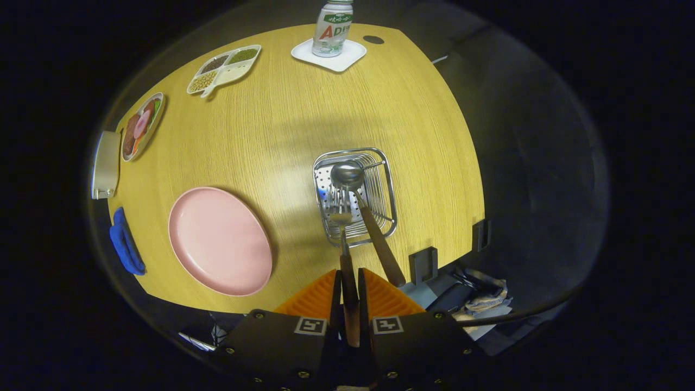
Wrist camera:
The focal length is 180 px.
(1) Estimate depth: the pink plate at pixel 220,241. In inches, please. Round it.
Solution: 8
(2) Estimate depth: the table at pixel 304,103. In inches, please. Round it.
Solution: 9
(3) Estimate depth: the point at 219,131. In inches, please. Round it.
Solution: 8
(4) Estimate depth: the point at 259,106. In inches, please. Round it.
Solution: 9
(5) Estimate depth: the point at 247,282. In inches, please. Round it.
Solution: 9
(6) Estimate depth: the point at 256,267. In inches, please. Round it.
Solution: 9
